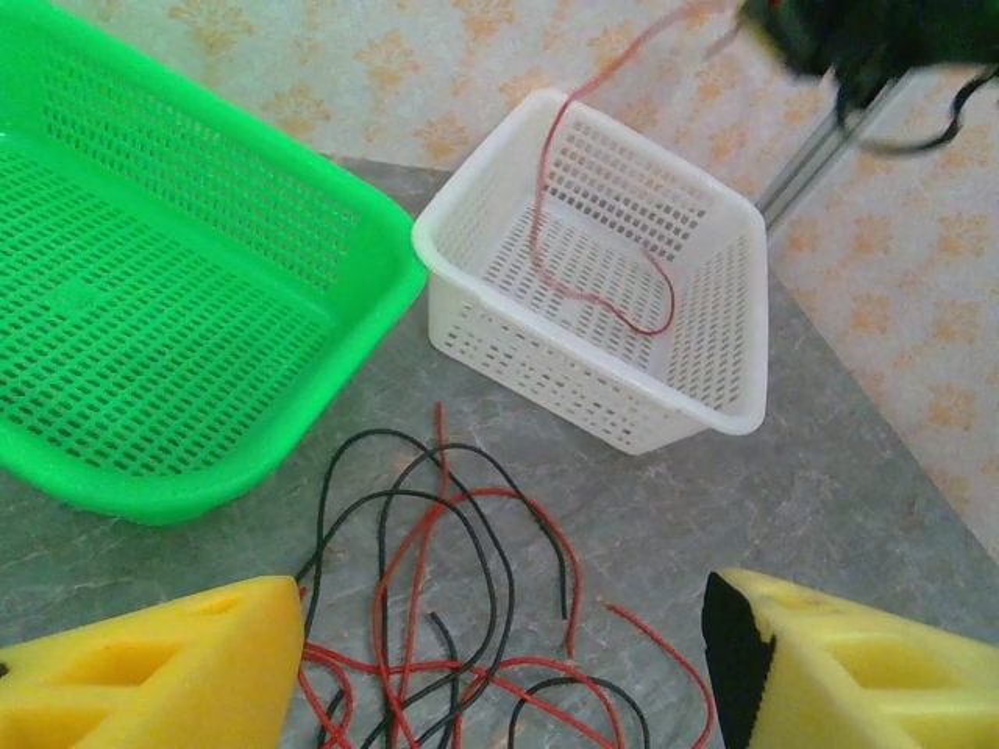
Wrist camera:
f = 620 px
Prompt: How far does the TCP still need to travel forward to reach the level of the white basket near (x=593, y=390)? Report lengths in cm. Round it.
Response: 31 cm

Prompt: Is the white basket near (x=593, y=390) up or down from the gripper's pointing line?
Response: down

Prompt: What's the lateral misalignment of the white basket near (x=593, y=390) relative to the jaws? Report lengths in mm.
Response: 64 mm right

